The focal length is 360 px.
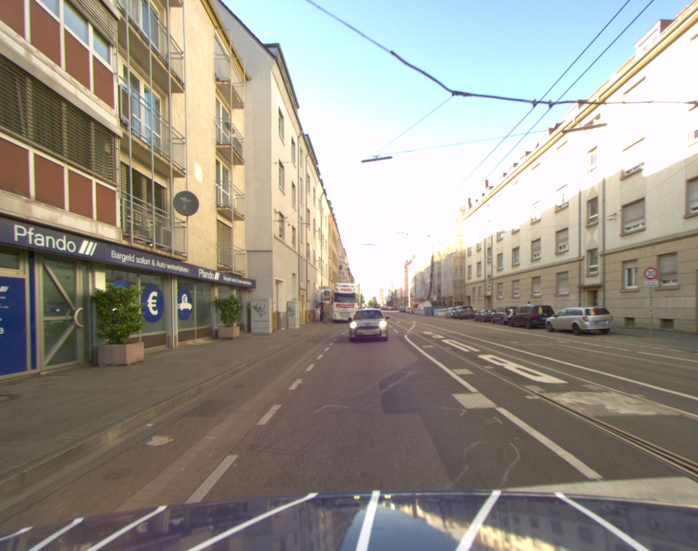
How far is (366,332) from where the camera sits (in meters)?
14.8

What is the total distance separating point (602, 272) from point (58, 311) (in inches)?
1022

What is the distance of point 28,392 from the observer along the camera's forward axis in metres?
6.75

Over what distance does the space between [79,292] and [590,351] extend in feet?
48.8

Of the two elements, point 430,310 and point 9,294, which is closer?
point 9,294

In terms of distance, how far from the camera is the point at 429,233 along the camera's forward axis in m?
77.0

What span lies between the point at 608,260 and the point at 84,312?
2530 centimetres

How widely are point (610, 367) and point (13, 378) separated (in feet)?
42.3

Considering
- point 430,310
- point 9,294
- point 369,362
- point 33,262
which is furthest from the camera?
point 430,310

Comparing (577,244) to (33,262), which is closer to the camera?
(33,262)

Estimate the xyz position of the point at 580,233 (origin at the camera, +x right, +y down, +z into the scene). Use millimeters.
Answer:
(16226, -2863, 24023)

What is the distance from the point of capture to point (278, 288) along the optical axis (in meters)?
23.1

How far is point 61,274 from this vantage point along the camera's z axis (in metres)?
8.39

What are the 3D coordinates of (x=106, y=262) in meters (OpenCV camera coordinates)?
(-5.53, -0.25, 8.79)

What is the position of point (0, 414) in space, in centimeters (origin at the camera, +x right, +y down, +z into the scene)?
(-500, 204, 540)

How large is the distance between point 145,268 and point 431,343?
35.2 feet

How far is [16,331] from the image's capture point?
7.13 meters

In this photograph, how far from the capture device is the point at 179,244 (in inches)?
487

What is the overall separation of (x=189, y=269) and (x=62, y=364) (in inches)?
192

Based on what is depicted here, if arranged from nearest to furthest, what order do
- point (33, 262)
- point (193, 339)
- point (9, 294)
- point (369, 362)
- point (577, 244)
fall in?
point (9, 294)
point (33, 262)
point (369, 362)
point (193, 339)
point (577, 244)

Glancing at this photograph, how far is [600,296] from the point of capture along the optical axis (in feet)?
70.2

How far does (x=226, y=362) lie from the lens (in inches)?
405

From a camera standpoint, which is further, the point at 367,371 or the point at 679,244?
the point at 679,244
